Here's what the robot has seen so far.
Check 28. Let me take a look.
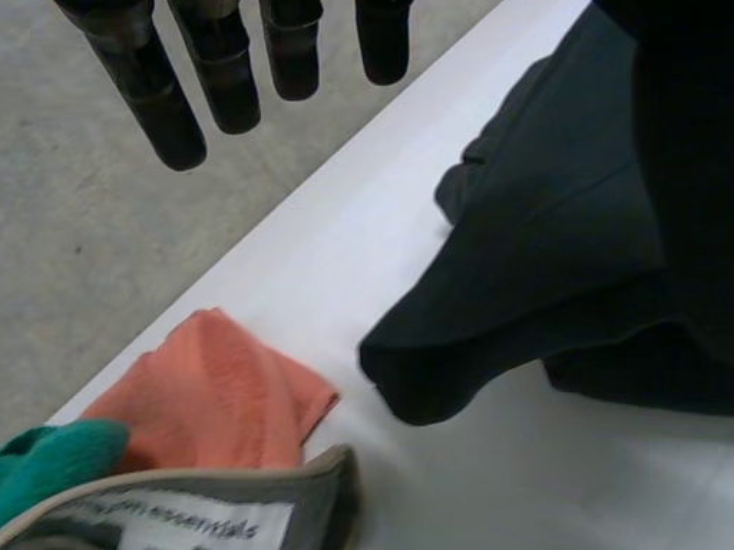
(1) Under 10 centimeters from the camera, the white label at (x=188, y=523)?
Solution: no
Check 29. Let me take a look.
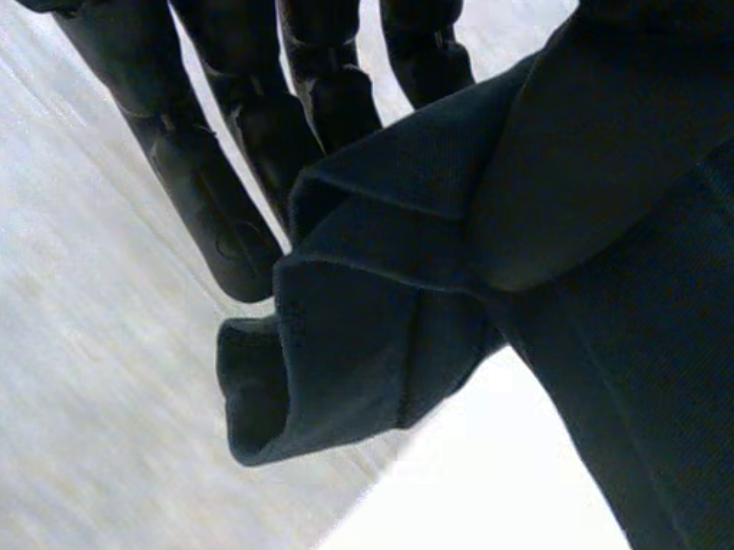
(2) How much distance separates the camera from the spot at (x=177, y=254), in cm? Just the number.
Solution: 61.8
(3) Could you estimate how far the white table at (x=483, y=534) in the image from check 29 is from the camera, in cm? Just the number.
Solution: 40.9
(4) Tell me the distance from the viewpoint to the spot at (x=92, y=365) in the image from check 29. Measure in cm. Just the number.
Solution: 56.7
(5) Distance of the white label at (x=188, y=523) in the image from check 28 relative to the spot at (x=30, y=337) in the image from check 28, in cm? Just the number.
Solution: 47.0
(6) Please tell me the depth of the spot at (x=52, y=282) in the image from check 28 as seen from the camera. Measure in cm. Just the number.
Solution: 55.1
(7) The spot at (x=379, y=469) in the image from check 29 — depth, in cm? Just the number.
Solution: 65.0
